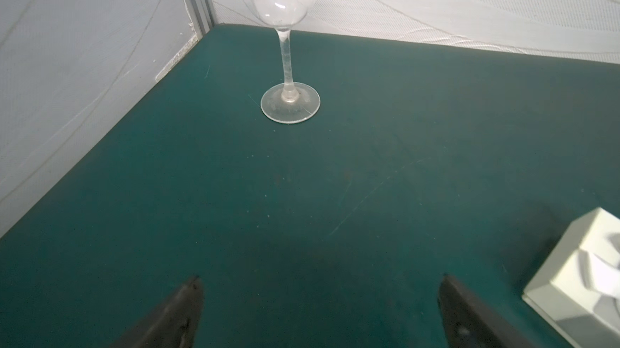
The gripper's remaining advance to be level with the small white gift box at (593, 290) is 0.9 inches.
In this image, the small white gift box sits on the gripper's right.
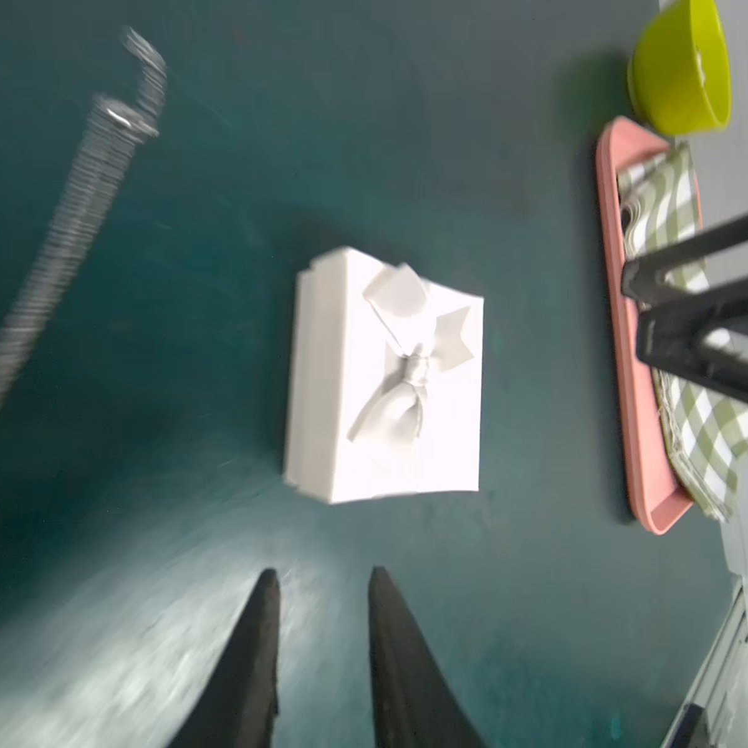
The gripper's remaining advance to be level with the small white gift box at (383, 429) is 1.8 inches.
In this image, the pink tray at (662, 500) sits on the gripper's right.
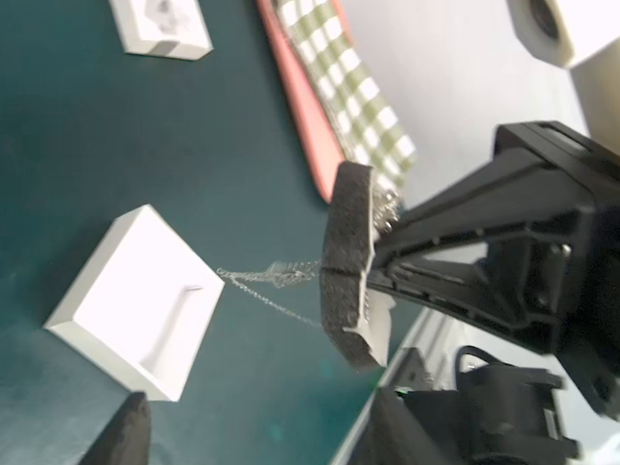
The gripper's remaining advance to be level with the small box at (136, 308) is 4.8 inches.
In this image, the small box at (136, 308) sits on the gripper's left.
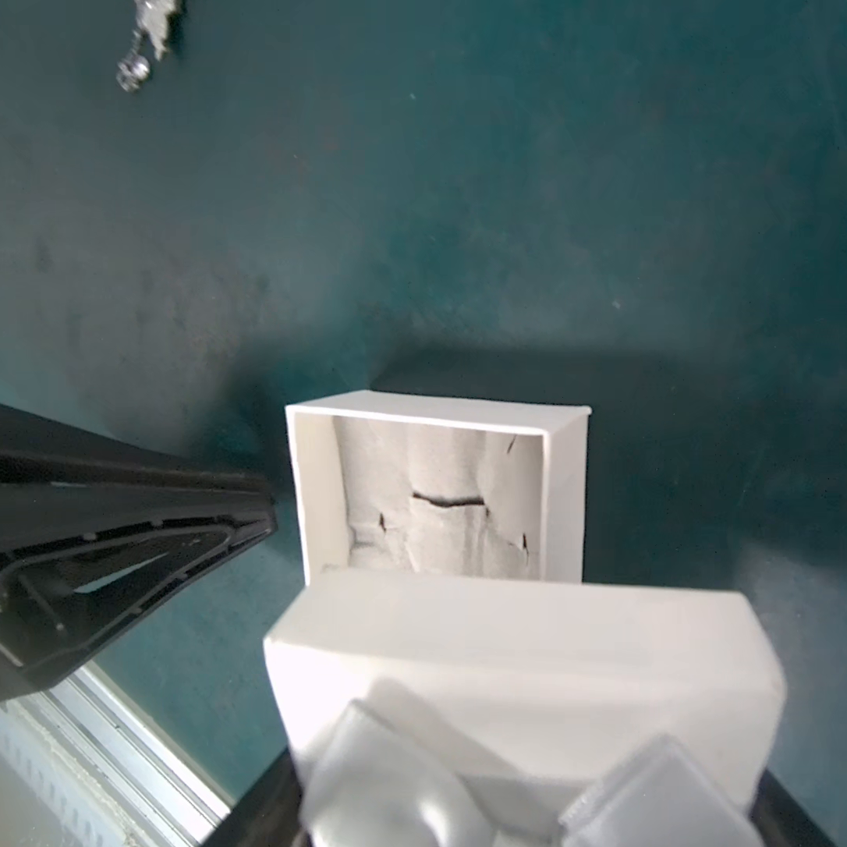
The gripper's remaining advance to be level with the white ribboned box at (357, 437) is 3.2 inches.
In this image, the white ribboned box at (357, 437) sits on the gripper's left.
